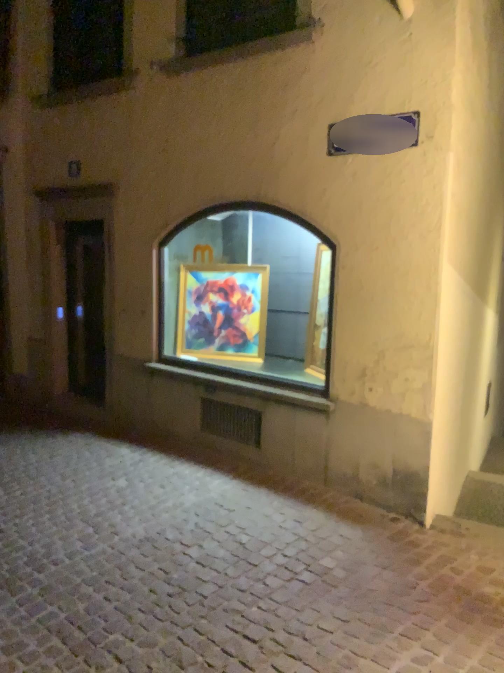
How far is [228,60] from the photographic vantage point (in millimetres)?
4457

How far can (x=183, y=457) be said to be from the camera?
4973mm

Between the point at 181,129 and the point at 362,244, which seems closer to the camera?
the point at 362,244

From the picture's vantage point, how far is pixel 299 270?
4301 mm

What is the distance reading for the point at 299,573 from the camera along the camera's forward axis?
3.06 metres

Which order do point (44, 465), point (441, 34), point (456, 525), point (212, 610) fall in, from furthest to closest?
point (44, 465) → point (456, 525) → point (441, 34) → point (212, 610)

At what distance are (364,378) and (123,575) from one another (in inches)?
77.9

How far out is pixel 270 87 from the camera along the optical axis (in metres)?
4.24

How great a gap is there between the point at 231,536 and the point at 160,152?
3270mm

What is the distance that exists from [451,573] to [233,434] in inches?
83.9

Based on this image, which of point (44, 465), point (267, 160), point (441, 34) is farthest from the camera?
point (44, 465)

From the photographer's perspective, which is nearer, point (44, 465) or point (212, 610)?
point (212, 610)

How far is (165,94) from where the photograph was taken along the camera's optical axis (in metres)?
4.89

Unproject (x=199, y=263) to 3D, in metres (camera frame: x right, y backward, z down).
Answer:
(-0.45, -4.91, -0.57)

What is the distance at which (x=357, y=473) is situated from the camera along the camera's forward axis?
4016 millimetres

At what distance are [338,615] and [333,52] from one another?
11.4ft

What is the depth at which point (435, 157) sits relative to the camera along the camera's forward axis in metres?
3.43

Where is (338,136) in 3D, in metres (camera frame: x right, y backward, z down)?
(0.60, -3.88, -1.32)

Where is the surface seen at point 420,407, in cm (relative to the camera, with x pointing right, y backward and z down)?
(109, -366, 51)

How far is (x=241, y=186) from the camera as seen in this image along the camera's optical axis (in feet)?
14.7

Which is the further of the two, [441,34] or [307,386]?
[307,386]

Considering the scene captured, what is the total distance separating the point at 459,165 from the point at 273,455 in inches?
108

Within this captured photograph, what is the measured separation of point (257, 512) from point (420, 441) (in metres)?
1.17
